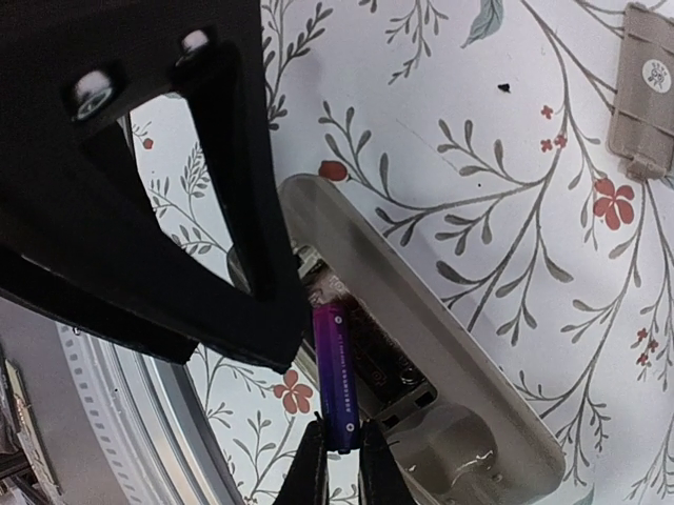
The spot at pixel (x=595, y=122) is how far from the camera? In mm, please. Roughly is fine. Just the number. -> 84
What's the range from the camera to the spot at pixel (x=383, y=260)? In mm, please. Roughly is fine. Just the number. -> 95
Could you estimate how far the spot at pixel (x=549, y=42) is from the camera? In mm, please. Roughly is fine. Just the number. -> 87
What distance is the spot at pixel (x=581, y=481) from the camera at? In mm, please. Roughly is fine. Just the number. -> 90
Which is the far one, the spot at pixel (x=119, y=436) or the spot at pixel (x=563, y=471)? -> spot at pixel (x=119, y=436)
